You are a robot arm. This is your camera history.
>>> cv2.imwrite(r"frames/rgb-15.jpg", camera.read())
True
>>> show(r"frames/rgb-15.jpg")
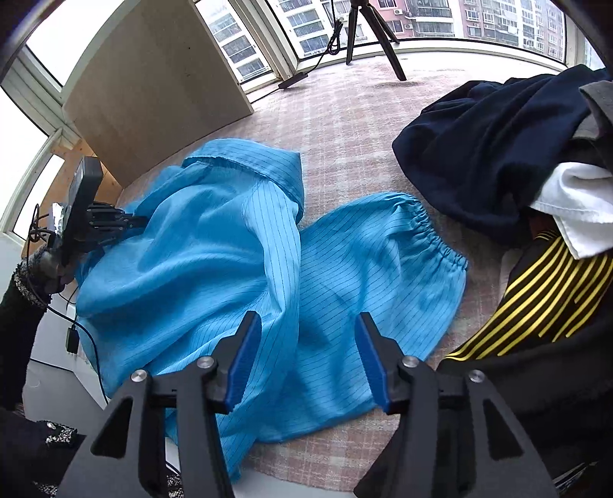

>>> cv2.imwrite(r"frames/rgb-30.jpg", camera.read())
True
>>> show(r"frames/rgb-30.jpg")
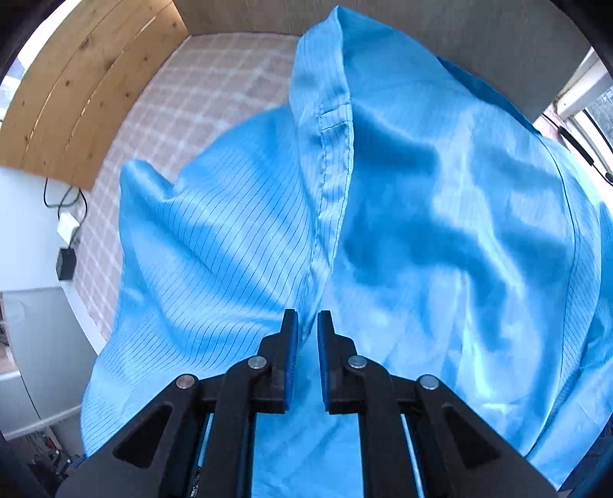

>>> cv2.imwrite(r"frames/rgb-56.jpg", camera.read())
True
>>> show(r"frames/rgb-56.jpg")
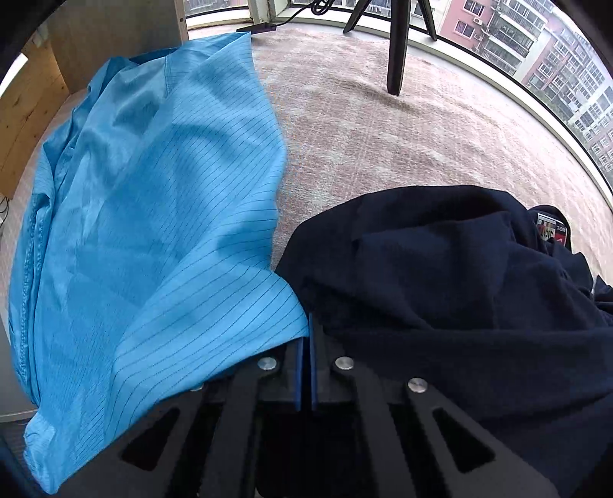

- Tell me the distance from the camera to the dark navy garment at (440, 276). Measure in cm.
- I'd estimate 9.5 centimeters.
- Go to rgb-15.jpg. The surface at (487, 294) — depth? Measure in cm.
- It's about 16.5 centimeters away.
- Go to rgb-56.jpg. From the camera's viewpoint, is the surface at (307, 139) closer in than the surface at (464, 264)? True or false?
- False
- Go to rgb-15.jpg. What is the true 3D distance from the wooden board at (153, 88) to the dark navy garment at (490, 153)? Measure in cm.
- I'd say 62.7 centimeters.
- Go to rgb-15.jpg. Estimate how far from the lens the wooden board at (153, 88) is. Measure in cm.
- Close to 34.8 centimeters.
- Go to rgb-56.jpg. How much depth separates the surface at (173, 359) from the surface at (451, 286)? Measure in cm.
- Approximately 2.4 centimeters.
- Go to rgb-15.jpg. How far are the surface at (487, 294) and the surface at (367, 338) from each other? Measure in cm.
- Roughly 15.4 centimeters in a straight line.
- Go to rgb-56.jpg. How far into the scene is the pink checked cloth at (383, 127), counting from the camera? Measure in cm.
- I'd estimate 18.2 centimeters.
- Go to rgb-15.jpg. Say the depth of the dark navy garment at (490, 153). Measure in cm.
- 13.8 centimeters.
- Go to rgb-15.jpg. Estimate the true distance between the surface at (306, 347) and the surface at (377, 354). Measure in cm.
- That's roughly 11.7 centimeters.
